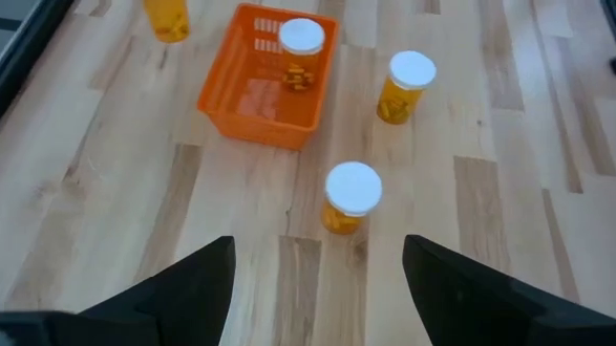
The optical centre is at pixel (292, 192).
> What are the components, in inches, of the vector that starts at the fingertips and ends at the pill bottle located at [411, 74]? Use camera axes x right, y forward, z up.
(4.1, 8.4, 5.2)
